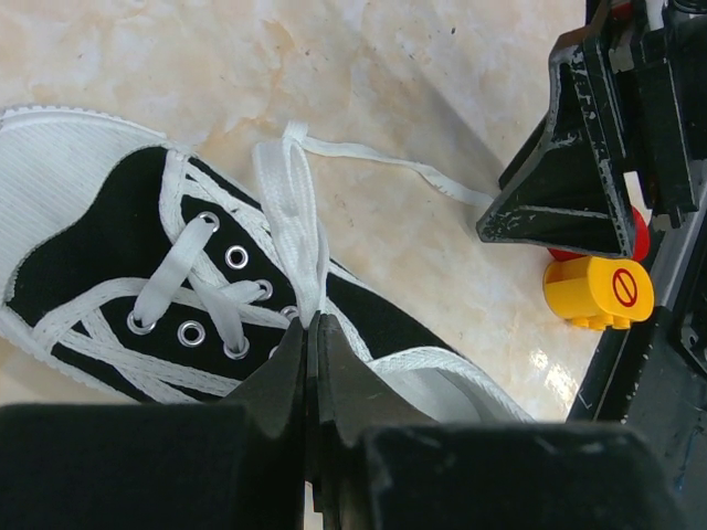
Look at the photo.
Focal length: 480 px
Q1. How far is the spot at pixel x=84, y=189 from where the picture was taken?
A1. 150 mm

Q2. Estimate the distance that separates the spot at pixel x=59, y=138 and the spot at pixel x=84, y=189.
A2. 19 mm

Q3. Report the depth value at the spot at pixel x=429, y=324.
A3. 264 mm

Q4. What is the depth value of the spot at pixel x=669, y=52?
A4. 179 mm

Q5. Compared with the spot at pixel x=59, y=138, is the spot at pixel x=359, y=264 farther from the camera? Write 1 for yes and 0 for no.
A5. 1

